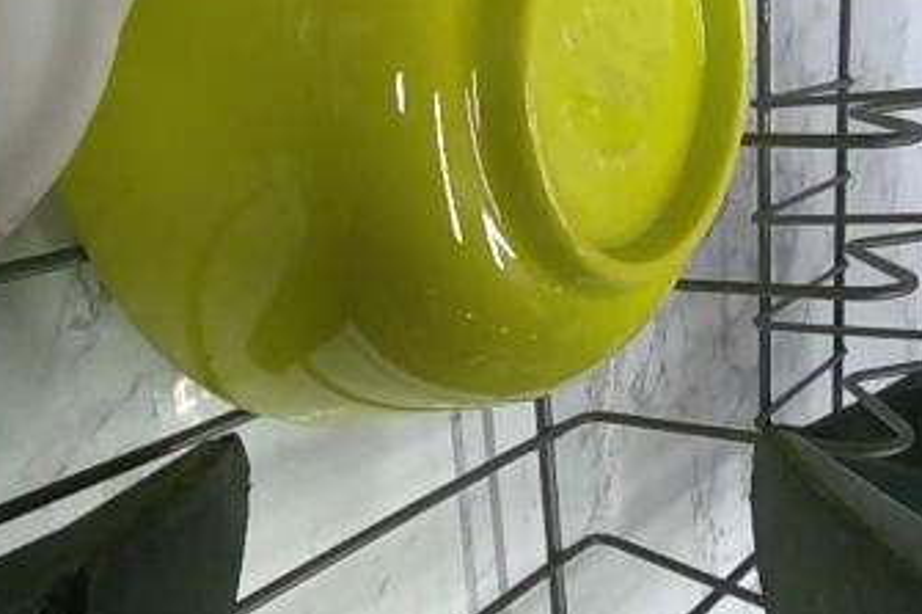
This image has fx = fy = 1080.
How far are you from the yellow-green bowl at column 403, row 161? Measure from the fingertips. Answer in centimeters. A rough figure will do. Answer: 5 cm.
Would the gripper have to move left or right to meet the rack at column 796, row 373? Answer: Right.
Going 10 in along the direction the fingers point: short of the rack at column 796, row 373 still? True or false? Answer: False.
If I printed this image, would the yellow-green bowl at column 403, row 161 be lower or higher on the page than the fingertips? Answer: Higher.
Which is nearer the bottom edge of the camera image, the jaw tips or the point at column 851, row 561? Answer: The point at column 851, row 561.
